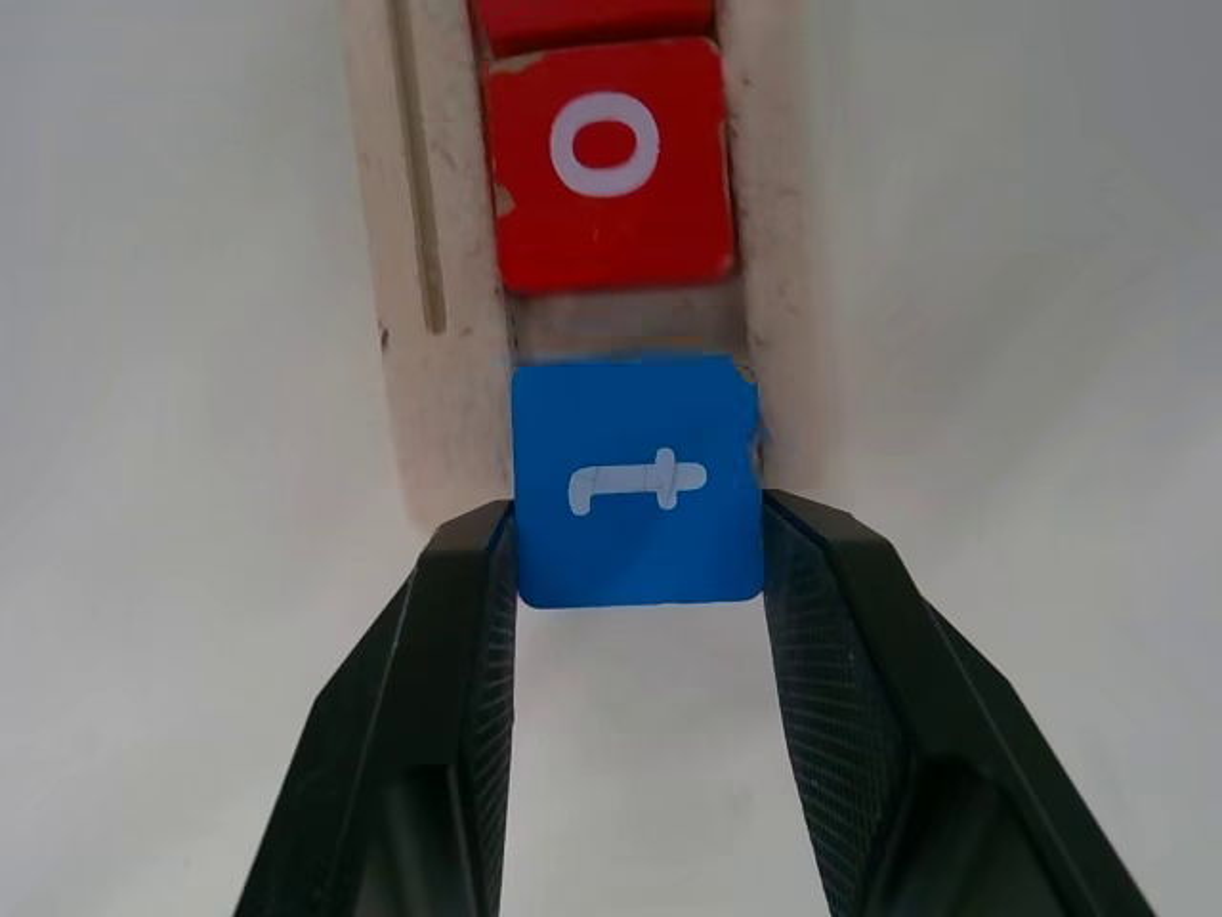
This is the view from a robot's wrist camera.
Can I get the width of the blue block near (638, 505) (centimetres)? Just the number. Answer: 3.0
